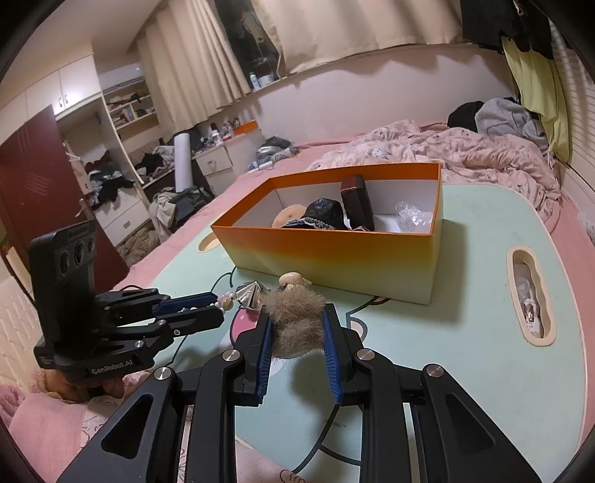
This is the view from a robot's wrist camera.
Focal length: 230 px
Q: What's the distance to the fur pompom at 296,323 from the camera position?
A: 0.108 m
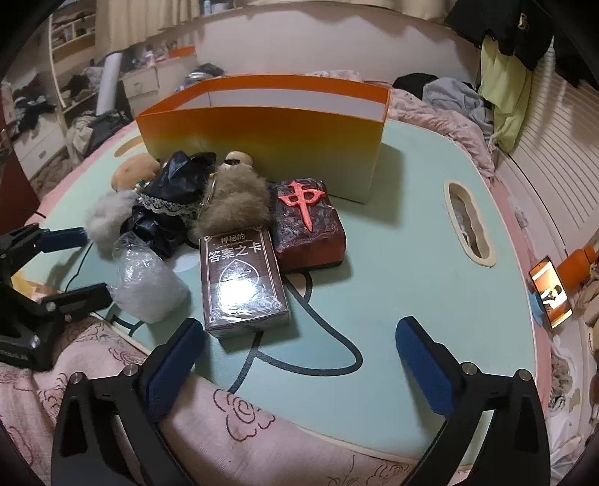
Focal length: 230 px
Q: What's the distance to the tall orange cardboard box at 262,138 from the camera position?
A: 0.151 m
